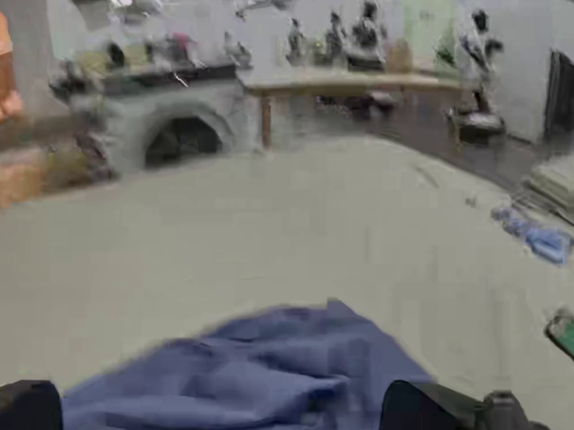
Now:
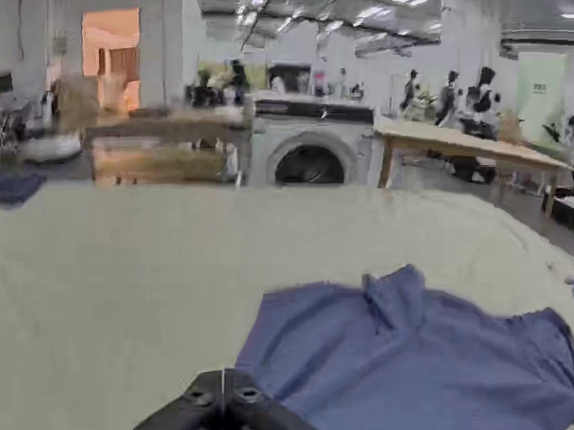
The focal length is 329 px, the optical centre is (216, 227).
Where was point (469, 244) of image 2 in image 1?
[364, 196]
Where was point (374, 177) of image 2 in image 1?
[253, 137]
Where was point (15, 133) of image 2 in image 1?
out of view
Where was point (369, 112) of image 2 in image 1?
[232, 69]
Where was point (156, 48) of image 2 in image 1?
[31, 49]
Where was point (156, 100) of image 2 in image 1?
[40, 103]
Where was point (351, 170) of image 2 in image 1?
[226, 135]
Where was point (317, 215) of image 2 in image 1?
[169, 202]
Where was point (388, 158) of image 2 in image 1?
[267, 114]
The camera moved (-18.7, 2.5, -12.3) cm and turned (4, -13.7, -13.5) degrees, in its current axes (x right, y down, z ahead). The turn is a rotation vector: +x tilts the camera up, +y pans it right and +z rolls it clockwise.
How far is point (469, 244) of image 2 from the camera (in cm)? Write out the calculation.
Same point in image 1: (364, 196)
Lens distortion: too large to triangulate
Estimated depth ~ 69.0 cm
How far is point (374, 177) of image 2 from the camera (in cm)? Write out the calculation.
Same point in image 1: (253, 137)
Lens distortion: too large to triangulate
Estimated depth ~ 153.6 cm
